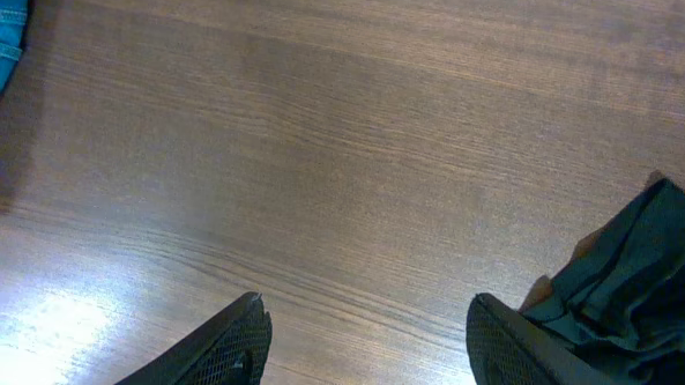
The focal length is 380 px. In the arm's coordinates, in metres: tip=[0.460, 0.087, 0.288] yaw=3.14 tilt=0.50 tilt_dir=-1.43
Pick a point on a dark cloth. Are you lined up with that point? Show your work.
Dark cloth: pixel (640, 310)
Going straight down, the gripper lands at: (390, 228)
Error right in the image ≈ 0.231 m
Error up in the image ≈ -0.072 m
Image right, in the arm's axes = (cos(yaw), sin(yaw)) = (cos(3.14), sin(3.14)) = (-1.000, 0.002)
Image up, in the arm's axes = (-sin(yaw), cos(yaw)) = (-0.002, -1.000)
Move = error right · image right + error up · image up = 0.231 · (-1.000, 0.002) + (-0.072) · (-0.002, -1.000) = (-0.231, 0.072) m
Goal = tip + move = (0.460, 0.087) + (-0.231, 0.072) = (0.229, 0.159) m
Length of the move = √((-0.231)² + 0.072²) = 0.242 m
Lined up (within 0.02 m)? 0.242 ≥ 0.02, so no
